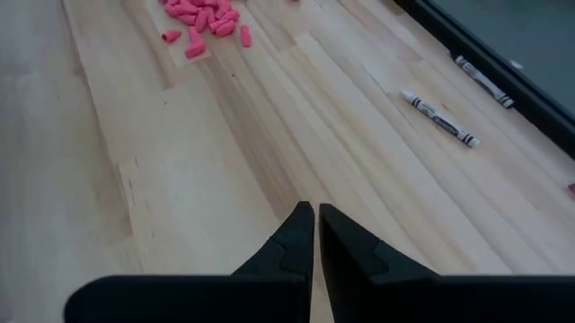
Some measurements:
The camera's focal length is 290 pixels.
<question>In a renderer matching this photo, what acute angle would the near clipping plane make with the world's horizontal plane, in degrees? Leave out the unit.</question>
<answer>29</answer>
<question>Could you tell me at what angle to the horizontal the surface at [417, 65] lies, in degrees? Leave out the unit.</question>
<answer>0</answer>
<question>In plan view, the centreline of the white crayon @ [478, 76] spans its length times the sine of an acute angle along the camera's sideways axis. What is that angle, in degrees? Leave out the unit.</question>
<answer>29</answer>
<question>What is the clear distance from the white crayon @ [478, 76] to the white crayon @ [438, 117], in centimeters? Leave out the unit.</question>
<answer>6.0</answer>
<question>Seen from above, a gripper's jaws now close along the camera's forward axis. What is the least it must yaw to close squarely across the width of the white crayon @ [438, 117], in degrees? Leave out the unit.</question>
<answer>48</answer>
